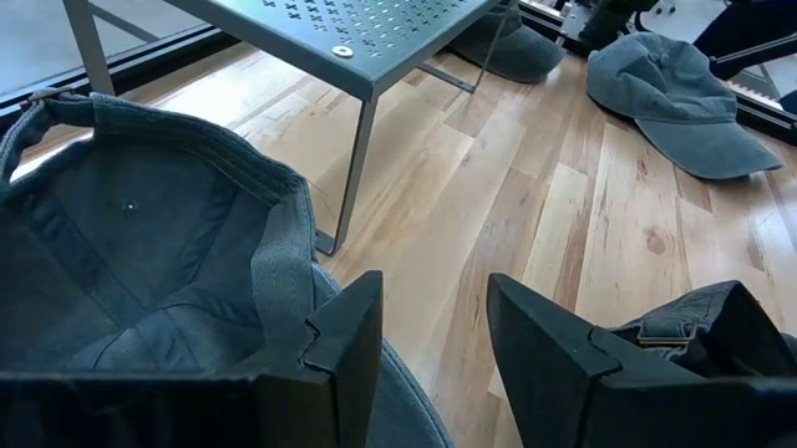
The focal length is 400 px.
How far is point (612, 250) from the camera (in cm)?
36.8
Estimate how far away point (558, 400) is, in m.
0.069
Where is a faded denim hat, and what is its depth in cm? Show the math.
Position in the image: (651, 81)
Opposite edges: (609, 45), (765, 170)
Apparent size = sqrt((765 - 609)**2 + (170 - 45)**2) = 200 px
Physical size ~ 25.2 cm
Depth = focal length * physical size / apparent size = 400 * 25.2 / 200 = 50.4 cm
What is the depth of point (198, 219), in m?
0.222
